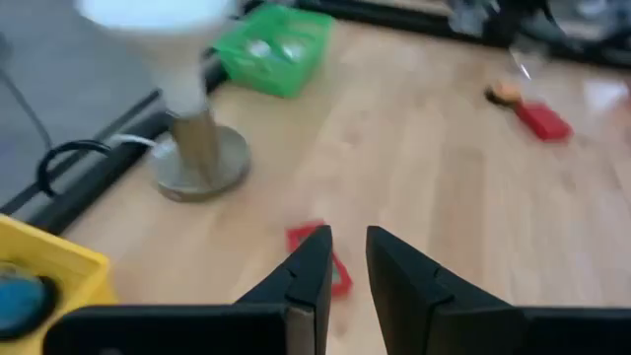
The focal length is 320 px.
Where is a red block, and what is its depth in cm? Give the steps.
Pixel: (542, 119)
Edge pixels: (525, 102), (562, 139)
Size in pixels = sqrt((562 - 525)^2 + (139 - 102)^2) = 52 px
True size ≈ 6.4 cm
Depth = focal length * true size / size in pixels = 320 * 6.4 / 52 = 39.4 cm
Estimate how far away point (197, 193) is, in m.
0.293
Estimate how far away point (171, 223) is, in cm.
28.6
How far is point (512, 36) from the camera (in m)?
0.536
